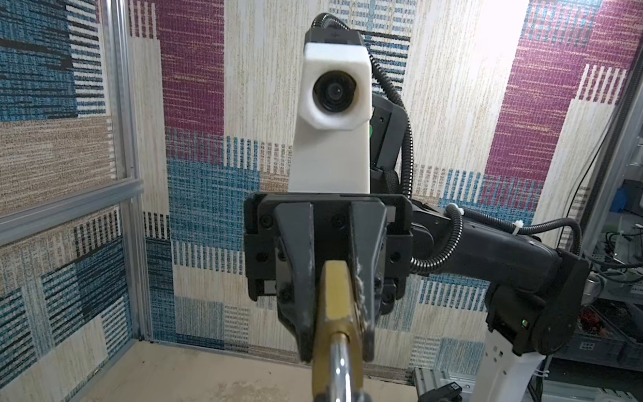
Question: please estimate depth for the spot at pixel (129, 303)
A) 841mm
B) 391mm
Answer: A

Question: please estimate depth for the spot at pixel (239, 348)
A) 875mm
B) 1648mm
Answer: A

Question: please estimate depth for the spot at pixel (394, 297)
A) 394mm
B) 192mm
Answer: B

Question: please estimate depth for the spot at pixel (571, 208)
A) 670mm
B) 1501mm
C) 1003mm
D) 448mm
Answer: A

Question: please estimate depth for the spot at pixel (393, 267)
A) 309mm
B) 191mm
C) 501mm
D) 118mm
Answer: B

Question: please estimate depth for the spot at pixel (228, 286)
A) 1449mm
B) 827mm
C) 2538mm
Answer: B

